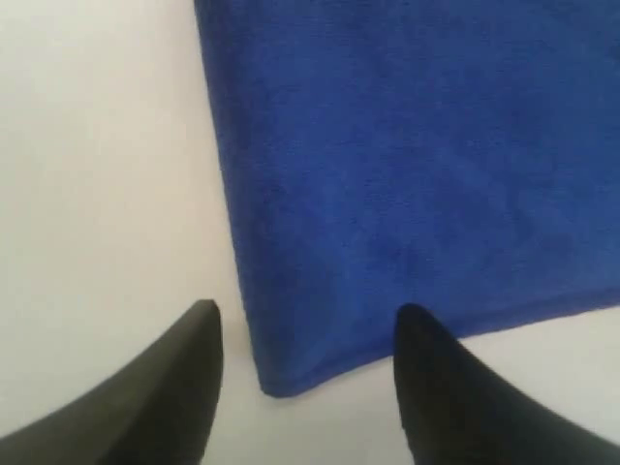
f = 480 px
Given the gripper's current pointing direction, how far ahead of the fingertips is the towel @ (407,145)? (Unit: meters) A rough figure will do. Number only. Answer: 0.05
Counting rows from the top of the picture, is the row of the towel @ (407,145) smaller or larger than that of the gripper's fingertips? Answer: smaller
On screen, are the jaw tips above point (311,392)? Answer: yes
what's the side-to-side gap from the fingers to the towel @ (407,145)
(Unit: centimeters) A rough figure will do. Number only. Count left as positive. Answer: -3
